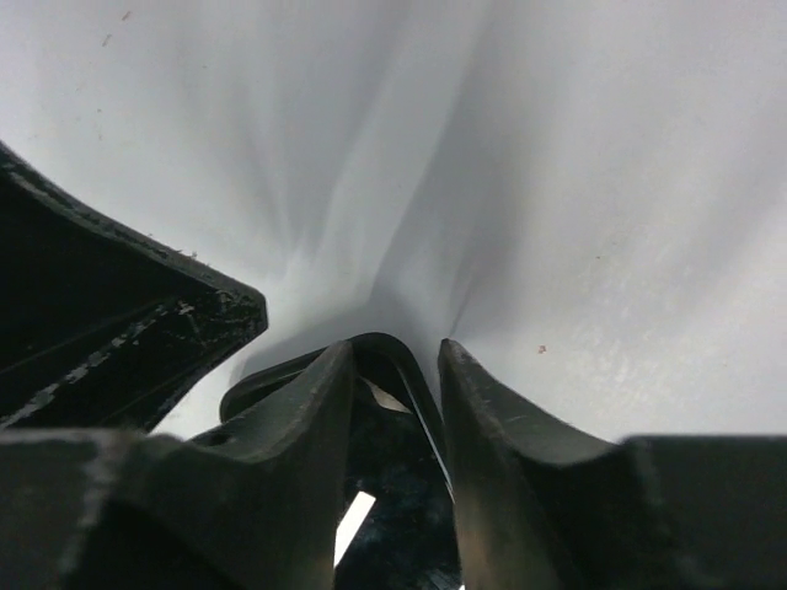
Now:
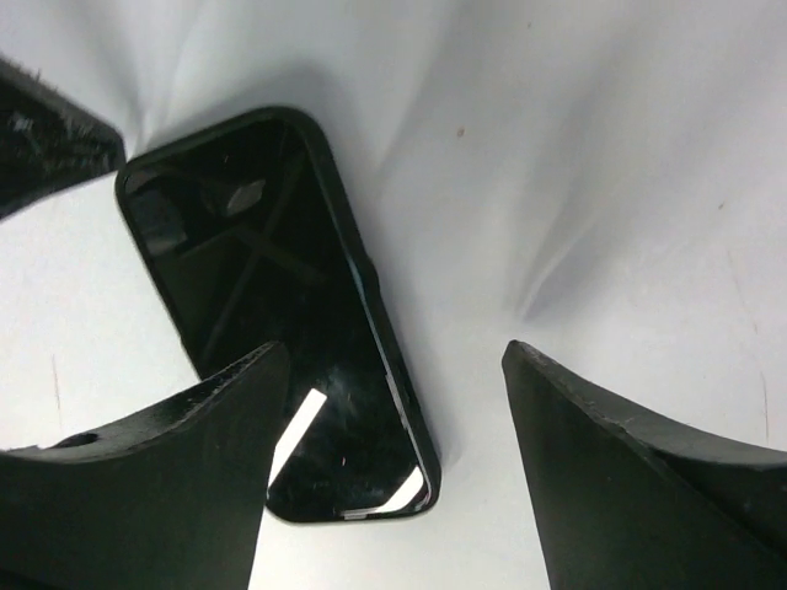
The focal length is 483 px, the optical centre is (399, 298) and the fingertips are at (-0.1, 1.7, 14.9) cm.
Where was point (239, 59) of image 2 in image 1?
[328, 295]
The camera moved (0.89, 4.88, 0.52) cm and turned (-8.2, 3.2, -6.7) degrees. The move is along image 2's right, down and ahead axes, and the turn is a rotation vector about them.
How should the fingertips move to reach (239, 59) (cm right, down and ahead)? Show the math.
Same point in image 1: (328, 295)
Lens distortion: small
Corrected for the turn = (328, 295) rotated by (8.2, -3.2, 6.7) degrees = (304, 215)
Parallax in y = 215 - 59 = 156 px
Pixels from centre = 215 - 298 = -83 px
Depth = (focal length × move down - pixels from centre × move ahead) / parallax = (483 × 4.88 - (-83) × 0.52) / 156 = (2357.04 - (-43.16)) / 156 = 2400.2 / 156 = 15.4 cm
Right of the camera = (x - centre x) × depth / focal length = (239 - 399) × 15.4 / 483 = -5.1 cm
Down from the camera = (y - centre y) × depth / focal length = (59 - 298) × 15.4 / 483 = -7.6 cm
Offset = (right, down, depth) - fingertips = (-5.1, -7.6, 15.4) - (-0.1, 1.7, 14.9) = (-5.0, -9.3, 0.5) cm
Would closing now pinch that exact spot? no
